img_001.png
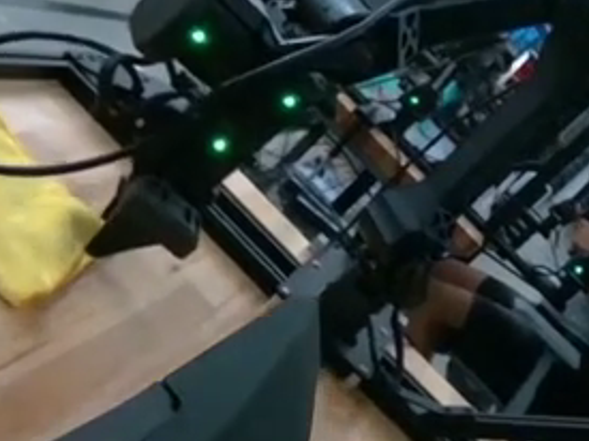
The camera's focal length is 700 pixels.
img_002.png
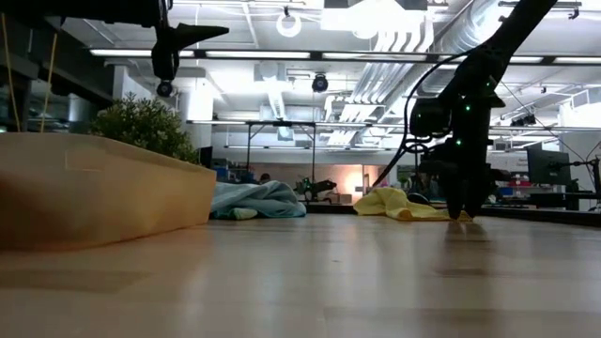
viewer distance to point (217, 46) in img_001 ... 0.445 m.
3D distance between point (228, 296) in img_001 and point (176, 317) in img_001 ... 0.084 m.
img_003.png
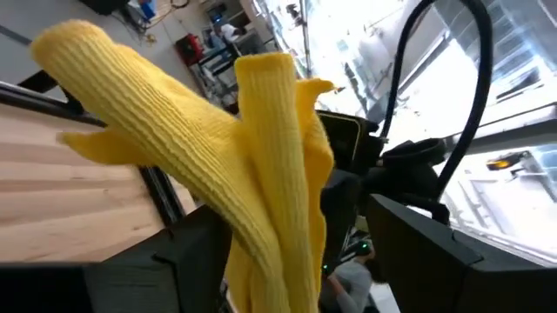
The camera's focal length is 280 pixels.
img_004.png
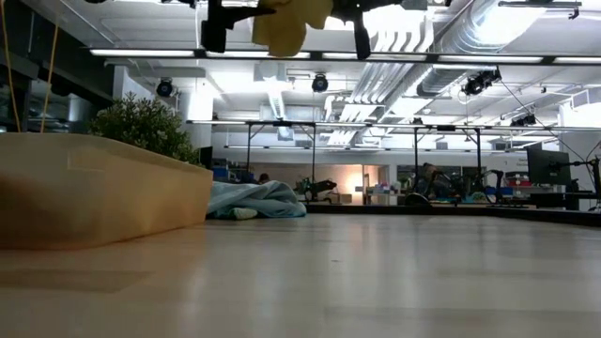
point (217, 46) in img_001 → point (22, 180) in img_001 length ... 0.207 m.
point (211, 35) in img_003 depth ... 4.726 m.
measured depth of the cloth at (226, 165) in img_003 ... 0.084 m.
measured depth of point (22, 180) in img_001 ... 0.560 m.
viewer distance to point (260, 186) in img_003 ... 0.092 m.
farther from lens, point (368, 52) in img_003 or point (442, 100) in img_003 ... Point (368, 52) in img_003.
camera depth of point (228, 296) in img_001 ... 0.655 m.
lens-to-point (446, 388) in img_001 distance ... 0.748 m.
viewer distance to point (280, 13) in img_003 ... 4.526 m.
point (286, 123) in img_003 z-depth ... 0.086 m.
